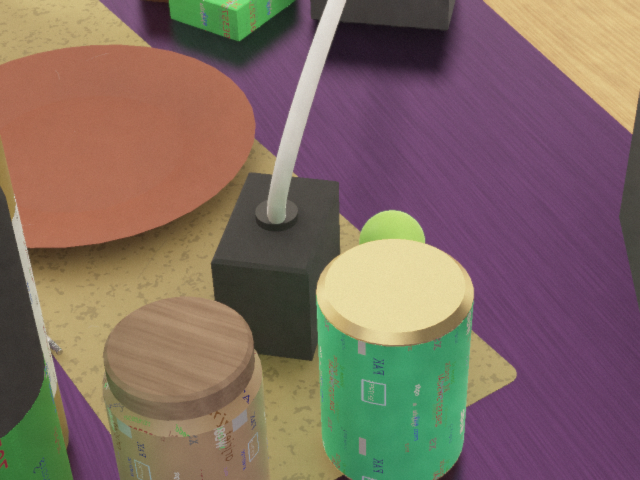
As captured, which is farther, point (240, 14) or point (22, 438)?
point (240, 14)

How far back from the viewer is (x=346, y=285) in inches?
22.98

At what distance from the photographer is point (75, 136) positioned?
0.871 m

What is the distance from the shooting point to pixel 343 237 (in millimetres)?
784

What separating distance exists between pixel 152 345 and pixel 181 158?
329 millimetres

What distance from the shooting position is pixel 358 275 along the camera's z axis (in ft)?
1.932

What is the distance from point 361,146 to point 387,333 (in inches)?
12.61

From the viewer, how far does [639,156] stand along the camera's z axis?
566 mm

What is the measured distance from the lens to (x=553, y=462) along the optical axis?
640 mm

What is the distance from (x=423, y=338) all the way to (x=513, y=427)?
0.127 meters

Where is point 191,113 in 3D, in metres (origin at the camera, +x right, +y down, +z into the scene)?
(-0.091, -0.090, 0.882)

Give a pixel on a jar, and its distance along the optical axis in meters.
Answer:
(185, 394), 0.512 meters

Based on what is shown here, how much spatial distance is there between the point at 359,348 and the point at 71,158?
1.174ft

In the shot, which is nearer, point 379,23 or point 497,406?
point 497,406

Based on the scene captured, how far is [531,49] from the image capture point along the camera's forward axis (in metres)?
0.953

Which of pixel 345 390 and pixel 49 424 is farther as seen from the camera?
pixel 345 390

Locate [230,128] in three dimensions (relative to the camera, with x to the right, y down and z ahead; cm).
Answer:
(-6.2, -7.7, 85.7)

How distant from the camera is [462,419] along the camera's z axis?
62.3cm
